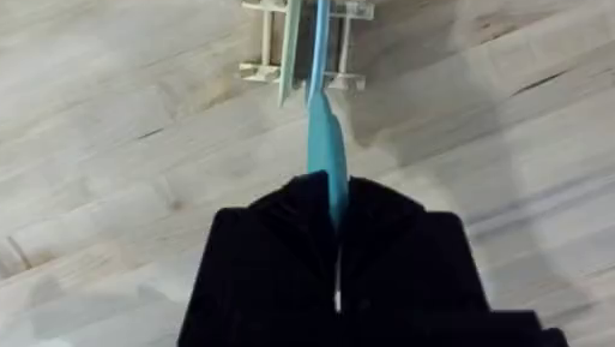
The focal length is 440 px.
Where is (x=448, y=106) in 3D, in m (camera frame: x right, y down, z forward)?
(0.145, -0.069, 0.438)

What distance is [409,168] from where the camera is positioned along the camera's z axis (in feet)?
1.514

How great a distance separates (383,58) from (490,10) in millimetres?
112

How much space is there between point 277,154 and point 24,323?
0.385m

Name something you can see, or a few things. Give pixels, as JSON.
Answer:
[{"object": "pale plate", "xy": [294, 28]}, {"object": "teal plate", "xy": [325, 148]}]

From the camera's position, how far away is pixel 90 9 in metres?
0.447

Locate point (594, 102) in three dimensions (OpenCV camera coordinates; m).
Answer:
(0.288, -0.071, 0.422)

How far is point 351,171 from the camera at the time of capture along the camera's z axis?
468mm

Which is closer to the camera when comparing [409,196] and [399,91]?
[399,91]

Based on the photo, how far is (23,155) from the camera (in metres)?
0.501

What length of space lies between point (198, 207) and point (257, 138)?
0.104 meters

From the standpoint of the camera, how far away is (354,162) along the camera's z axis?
46.5 centimetres

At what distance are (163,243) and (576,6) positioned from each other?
497 millimetres

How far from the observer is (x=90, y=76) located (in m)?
0.467

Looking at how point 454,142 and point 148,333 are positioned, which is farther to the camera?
point 148,333

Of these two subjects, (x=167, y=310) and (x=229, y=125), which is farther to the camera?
(x=167, y=310)

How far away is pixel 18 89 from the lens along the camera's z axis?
47.9 cm

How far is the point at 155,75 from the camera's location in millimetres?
460
